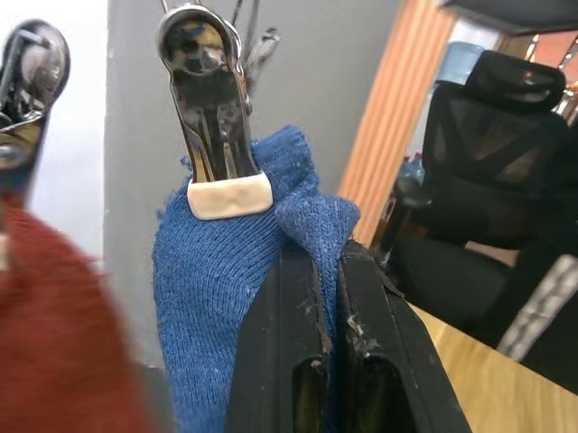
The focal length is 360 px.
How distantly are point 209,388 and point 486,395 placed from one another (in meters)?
0.333

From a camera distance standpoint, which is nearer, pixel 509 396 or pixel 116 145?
pixel 509 396

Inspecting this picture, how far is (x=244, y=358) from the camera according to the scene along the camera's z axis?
6.1 cm

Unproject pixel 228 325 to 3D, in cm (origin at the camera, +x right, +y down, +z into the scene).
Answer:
(-1.6, 3.0, 9.4)

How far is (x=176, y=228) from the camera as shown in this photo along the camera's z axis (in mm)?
110

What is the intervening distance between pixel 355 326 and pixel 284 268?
21 millimetres

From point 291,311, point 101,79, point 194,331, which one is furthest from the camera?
point 101,79

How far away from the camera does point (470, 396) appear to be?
31.7cm

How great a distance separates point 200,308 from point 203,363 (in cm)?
1.5

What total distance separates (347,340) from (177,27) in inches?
3.24

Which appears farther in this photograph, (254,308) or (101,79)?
(101,79)

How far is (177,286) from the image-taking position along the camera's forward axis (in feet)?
0.340

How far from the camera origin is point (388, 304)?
6.9cm

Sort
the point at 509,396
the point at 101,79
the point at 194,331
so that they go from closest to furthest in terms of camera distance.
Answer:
the point at 194,331 → the point at 509,396 → the point at 101,79

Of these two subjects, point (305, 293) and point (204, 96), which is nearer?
point (305, 293)

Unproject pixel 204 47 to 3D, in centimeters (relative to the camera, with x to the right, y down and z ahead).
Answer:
(-2.2, -4.3, 9.1)

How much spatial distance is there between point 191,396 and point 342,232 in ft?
0.191

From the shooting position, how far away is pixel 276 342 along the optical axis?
61 mm

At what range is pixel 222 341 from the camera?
9.4cm

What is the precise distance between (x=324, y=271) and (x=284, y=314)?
0.63 inches

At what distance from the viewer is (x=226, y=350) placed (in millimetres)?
94

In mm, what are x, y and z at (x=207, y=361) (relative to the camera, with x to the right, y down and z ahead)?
(-22, 40, 95)

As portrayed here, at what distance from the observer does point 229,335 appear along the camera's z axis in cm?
9.3
